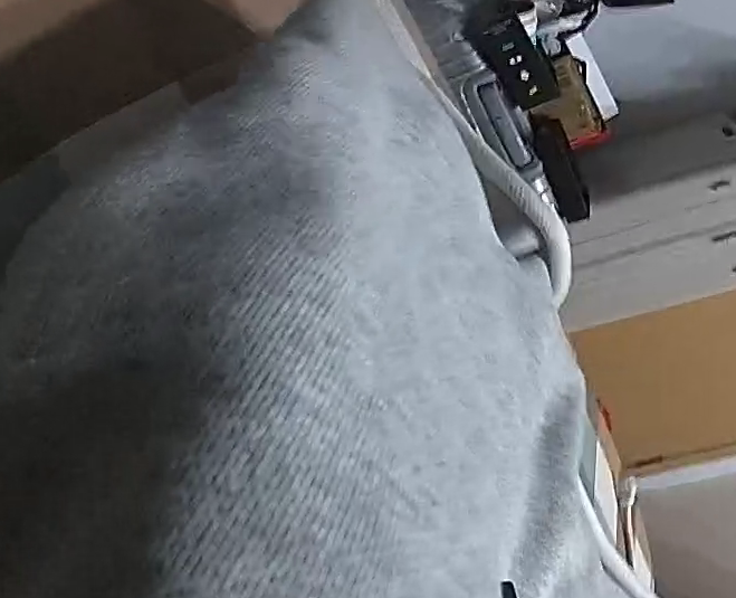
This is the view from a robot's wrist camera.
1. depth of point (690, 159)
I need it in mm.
1417mm
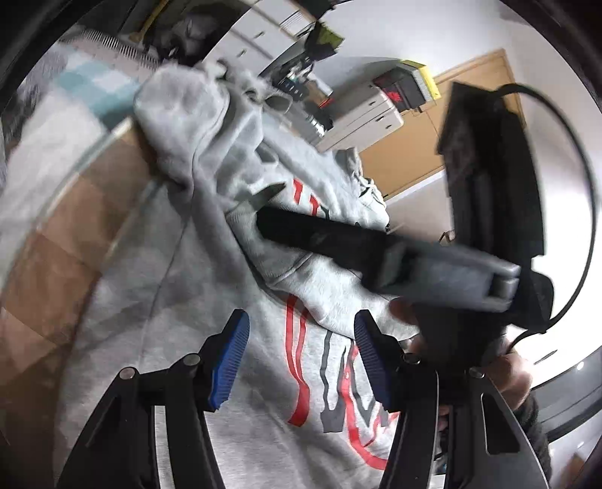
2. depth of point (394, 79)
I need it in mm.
981mm
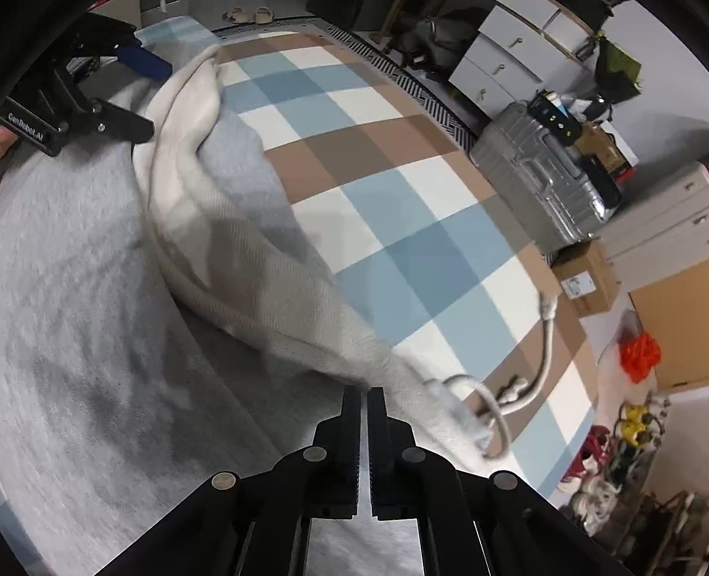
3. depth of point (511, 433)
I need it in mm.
199mm
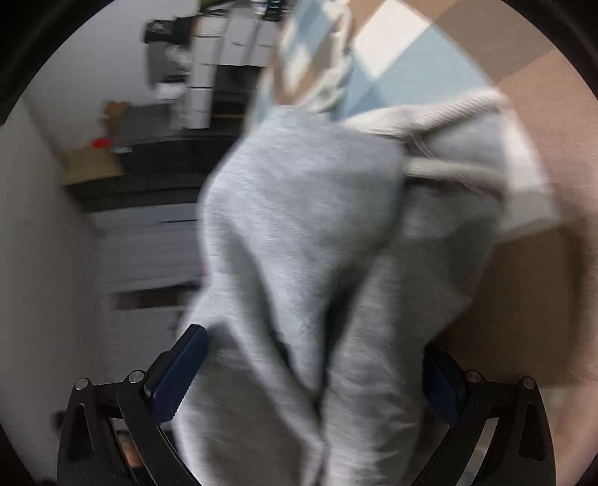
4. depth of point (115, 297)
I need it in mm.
2326mm
